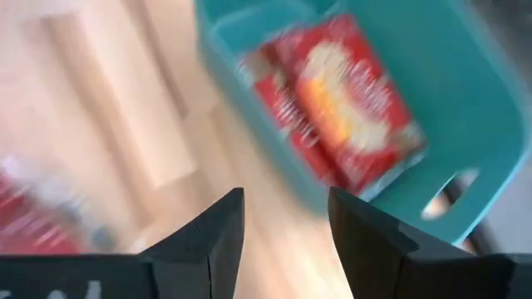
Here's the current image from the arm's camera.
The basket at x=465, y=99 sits 23.4 centimetres from the gripper's fingertips.
